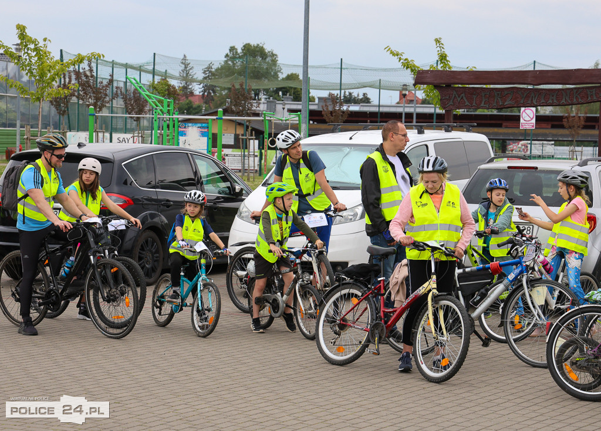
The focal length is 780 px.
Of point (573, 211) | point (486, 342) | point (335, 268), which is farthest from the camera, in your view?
point (335, 268)

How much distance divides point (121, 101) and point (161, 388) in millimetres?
42649

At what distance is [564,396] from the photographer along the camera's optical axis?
569 centimetres

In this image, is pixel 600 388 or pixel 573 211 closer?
pixel 600 388

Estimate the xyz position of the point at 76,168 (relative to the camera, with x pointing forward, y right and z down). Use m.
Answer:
(9.69, -2.78, -0.59)

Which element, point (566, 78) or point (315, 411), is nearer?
point (315, 411)

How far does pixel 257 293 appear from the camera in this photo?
766 cm

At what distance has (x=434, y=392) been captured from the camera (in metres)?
5.72

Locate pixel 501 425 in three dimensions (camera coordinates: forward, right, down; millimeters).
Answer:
(4945, 1272, 1330)

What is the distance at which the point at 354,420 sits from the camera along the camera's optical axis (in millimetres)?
5012

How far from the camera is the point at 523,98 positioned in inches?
609

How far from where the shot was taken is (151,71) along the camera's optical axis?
1513 inches

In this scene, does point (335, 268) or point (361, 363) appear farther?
point (335, 268)

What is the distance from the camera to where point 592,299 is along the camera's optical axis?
5.91m

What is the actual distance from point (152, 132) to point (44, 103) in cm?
1978

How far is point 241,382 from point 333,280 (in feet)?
6.49

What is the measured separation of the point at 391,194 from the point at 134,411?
3.01 m

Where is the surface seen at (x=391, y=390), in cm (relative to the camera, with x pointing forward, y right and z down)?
(576, 67, 129)

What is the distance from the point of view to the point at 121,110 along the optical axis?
45656mm

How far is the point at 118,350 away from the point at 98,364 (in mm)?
518

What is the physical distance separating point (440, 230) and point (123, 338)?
10.9 ft

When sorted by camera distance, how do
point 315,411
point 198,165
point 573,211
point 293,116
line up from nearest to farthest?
point 315,411, point 573,211, point 198,165, point 293,116

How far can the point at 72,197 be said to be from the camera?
307 inches
